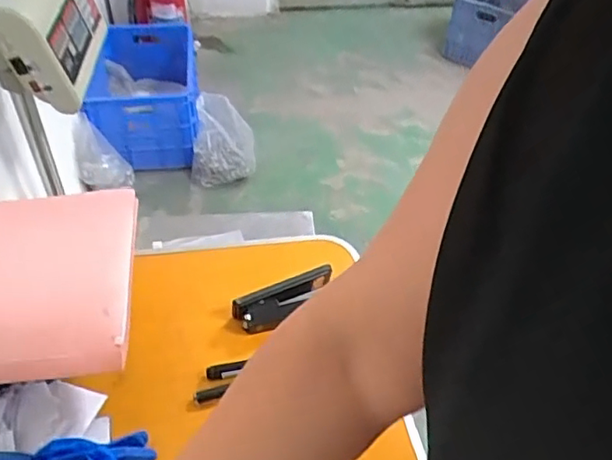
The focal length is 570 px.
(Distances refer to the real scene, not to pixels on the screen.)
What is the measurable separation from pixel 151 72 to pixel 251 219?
0.86 m

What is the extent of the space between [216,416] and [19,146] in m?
0.92

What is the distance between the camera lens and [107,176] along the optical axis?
1674mm

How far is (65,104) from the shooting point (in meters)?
0.91

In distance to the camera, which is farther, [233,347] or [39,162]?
[39,162]

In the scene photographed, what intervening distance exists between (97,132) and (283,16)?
1.42 m

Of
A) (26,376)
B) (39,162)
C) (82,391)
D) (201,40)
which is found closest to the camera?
(26,376)

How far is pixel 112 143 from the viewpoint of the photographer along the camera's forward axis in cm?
167.5

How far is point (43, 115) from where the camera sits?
4.623 feet

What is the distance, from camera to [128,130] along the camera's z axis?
170.7cm

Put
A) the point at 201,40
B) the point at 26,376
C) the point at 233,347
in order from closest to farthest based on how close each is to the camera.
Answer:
1. the point at 26,376
2. the point at 233,347
3. the point at 201,40

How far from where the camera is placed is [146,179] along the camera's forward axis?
178.5cm

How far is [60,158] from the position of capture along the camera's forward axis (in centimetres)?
155.4

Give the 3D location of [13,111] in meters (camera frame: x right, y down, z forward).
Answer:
(-0.516, -0.210, 0.999)

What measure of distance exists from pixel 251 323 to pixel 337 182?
1247mm

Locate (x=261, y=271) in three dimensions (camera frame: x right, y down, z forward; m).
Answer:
(-0.060, 0.056, 0.762)

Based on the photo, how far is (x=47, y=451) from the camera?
0.50 meters

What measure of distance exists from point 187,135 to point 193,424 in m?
1.39

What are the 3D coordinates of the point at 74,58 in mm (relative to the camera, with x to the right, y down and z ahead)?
(-359, -266, 875)

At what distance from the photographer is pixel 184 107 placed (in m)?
1.78

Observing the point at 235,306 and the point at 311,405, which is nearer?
the point at 311,405

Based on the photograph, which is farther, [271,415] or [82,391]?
[82,391]

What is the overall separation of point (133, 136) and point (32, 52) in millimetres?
947
